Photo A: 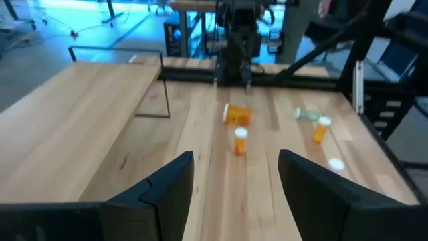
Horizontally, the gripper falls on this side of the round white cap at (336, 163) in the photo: left
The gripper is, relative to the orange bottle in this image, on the left.
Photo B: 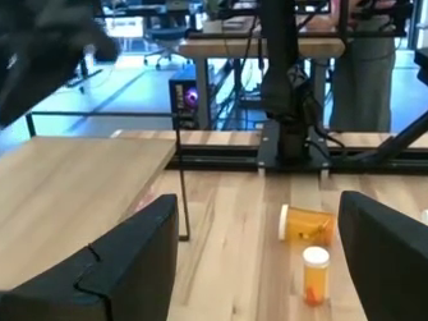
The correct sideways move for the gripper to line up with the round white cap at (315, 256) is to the right.
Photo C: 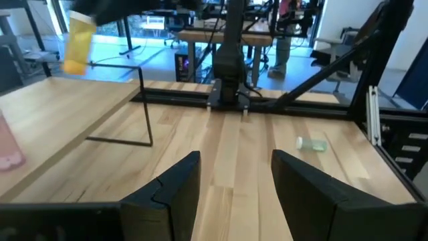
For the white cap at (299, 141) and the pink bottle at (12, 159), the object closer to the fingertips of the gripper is the pink bottle.
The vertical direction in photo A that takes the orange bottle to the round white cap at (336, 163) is down.
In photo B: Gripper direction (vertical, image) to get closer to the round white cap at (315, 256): down.
